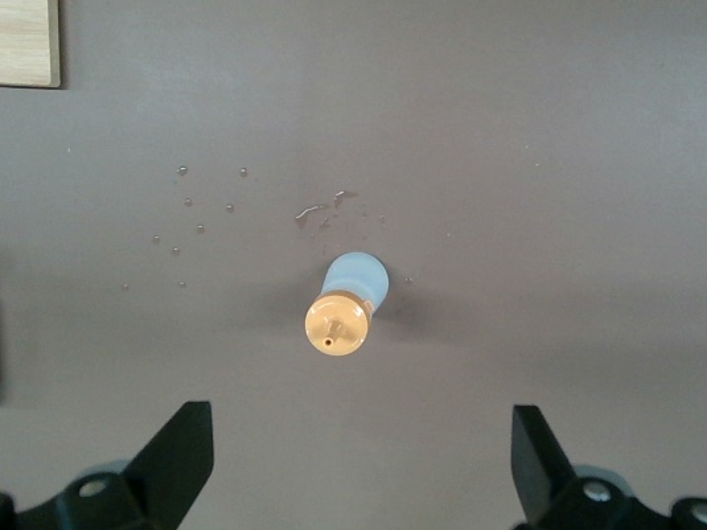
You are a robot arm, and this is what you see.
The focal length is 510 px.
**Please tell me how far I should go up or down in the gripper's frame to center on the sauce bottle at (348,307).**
down by 3.4 centimeters

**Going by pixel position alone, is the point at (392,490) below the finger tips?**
yes

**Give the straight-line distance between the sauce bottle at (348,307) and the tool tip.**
26.1 centimeters

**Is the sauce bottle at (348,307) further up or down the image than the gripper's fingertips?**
up

